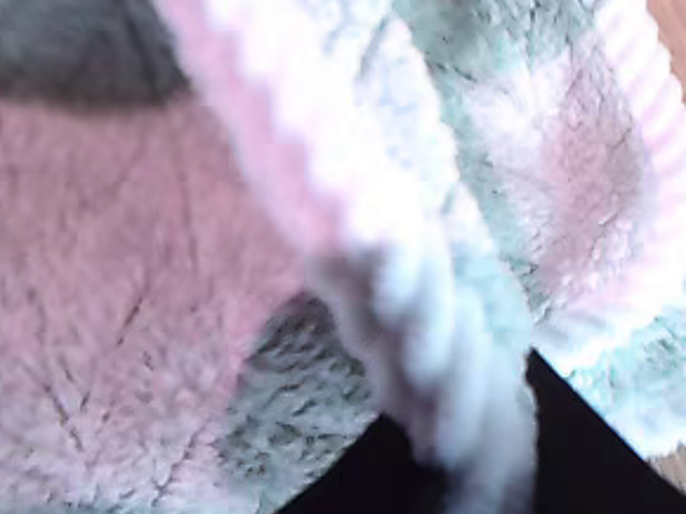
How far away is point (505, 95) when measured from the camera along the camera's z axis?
0.186m

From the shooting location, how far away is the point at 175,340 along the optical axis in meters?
0.184

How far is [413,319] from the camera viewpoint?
0.323 ft

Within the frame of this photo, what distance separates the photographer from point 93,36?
18.1 cm

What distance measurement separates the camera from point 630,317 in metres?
0.186

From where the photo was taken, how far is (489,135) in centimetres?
18.6

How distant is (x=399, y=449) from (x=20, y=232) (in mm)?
102

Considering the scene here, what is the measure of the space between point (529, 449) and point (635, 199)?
0.317ft

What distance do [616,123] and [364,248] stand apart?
10.1 centimetres

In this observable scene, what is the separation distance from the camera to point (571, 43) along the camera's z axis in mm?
188

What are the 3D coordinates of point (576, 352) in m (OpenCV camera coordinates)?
(0.040, 0.017, 0.184)

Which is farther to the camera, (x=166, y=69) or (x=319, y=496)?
(x=166, y=69)

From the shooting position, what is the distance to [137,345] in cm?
18.4

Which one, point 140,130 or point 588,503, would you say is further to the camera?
point 140,130

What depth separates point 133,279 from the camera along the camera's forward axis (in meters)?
0.183

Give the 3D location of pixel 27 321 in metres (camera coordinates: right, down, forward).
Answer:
(-0.051, 0.010, 0.184)

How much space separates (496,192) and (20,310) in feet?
0.267

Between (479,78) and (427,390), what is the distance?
0.099 meters

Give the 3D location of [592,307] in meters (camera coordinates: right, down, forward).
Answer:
(0.044, 0.009, 0.185)
